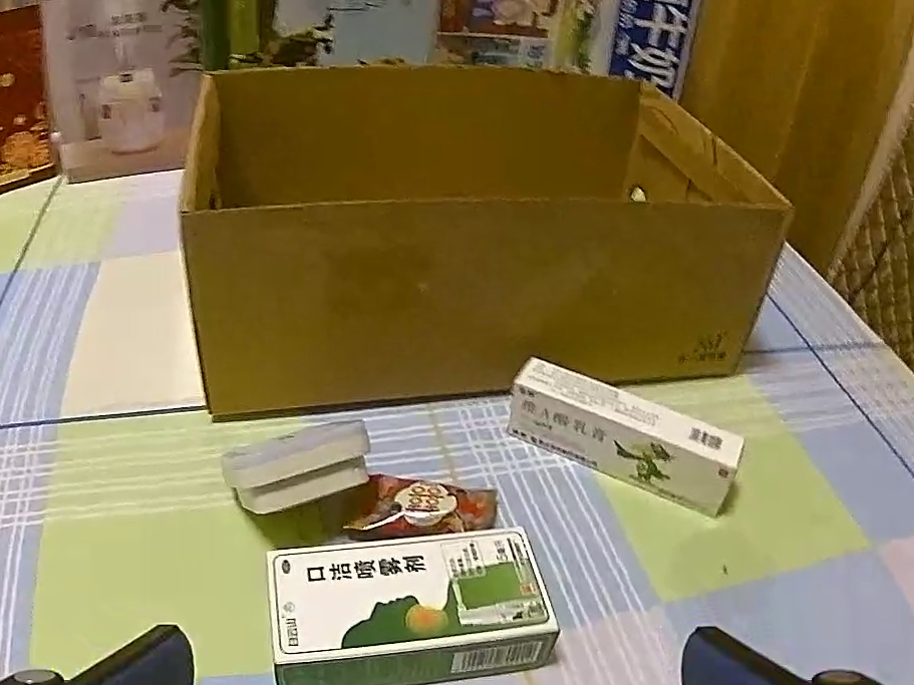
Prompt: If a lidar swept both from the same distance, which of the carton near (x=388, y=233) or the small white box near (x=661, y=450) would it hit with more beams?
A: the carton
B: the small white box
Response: A: the carton

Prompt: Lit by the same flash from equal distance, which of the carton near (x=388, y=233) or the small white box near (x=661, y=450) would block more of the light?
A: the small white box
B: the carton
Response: B: the carton

